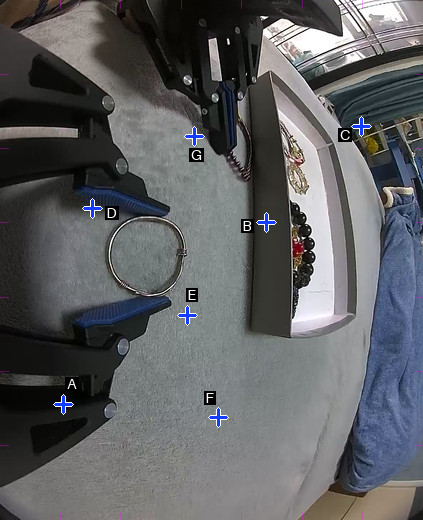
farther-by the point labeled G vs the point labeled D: 48 millimeters
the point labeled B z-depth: 166 millimeters
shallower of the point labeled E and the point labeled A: the point labeled A
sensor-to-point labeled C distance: 1423 millimeters
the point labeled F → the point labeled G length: 213 millimeters
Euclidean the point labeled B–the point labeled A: 169 millimeters
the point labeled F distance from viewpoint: 134 millimeters
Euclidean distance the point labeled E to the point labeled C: 2343 millimeters
